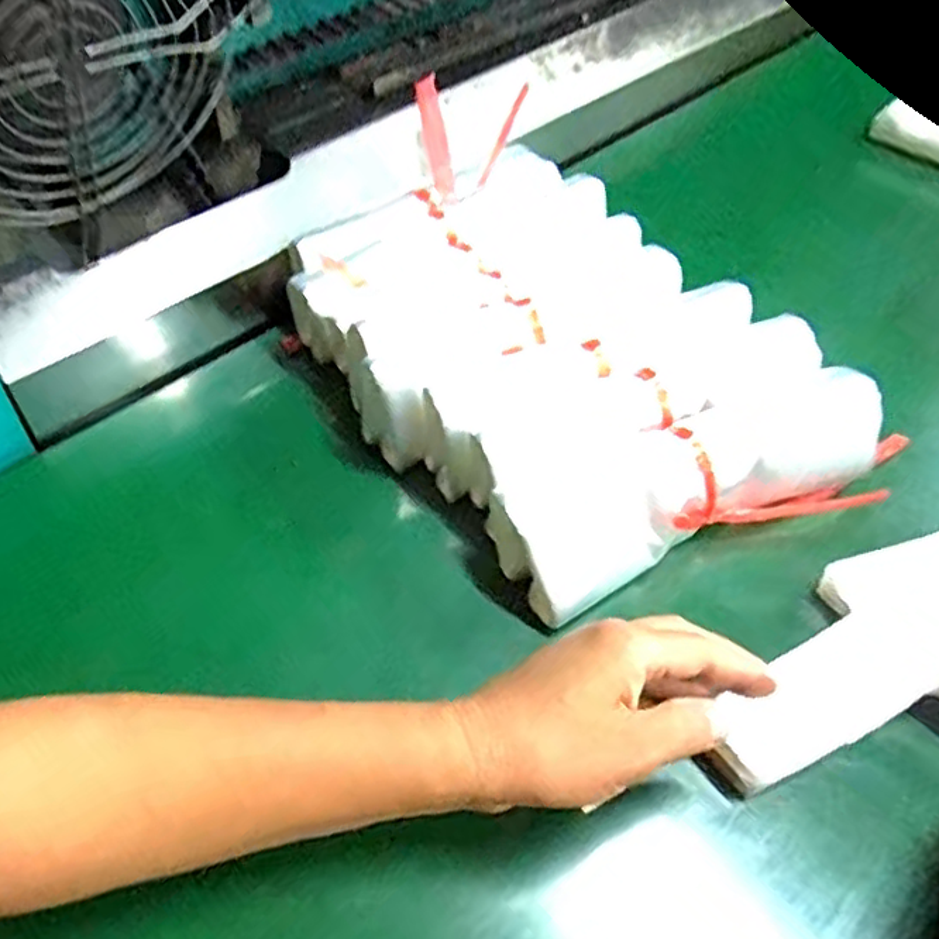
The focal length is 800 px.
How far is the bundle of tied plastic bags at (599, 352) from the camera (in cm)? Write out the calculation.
Edges: (418, 82), (903, 451)
Physical size: about 36.3 cm
Apparent size = sqrt((903 - 418)^2 + (451 - 82)^2) = 609 px
Depth = focal length * physical size / apparent size = 800 * 36.3 / 609 = 47.7 cm
